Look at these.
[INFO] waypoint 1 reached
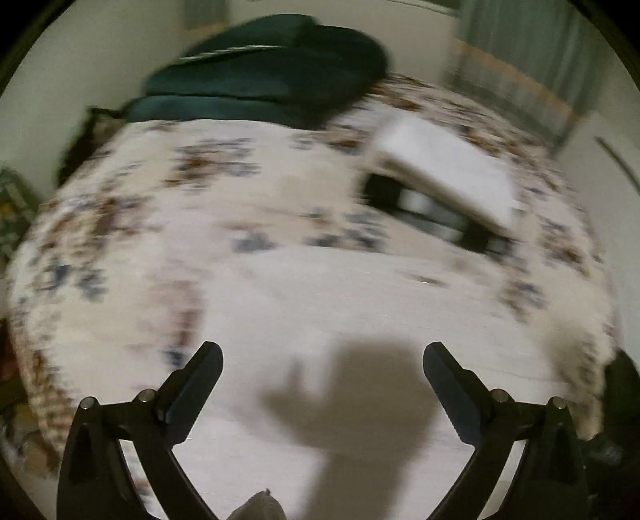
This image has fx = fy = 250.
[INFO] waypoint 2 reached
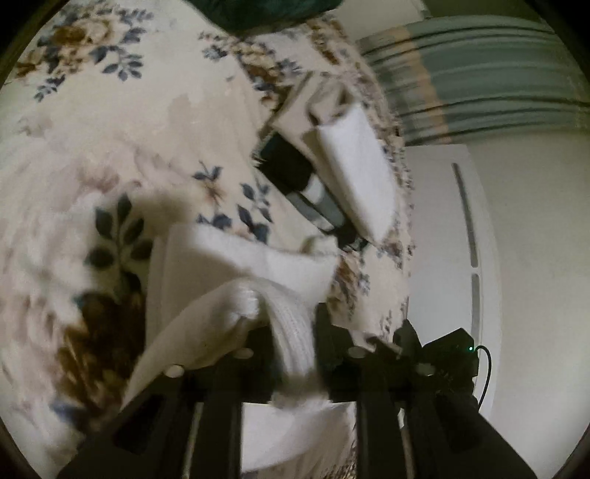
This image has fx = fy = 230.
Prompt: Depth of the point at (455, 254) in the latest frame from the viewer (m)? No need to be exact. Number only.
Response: 0.92

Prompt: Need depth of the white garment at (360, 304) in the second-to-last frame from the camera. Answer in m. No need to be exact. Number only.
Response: 0.30

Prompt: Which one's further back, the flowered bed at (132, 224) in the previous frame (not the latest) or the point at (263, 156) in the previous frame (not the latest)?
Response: point at (263, 156) in the previous frame (not the latest)

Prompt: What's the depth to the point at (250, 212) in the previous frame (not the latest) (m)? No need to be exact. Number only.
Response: 0.37

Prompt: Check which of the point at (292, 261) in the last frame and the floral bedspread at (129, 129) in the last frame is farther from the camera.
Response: point at (292, 261) in the last frame

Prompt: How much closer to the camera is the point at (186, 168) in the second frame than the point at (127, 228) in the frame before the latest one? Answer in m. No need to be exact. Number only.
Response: 0.13

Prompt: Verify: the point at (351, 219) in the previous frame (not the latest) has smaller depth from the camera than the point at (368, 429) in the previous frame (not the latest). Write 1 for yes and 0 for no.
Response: 0

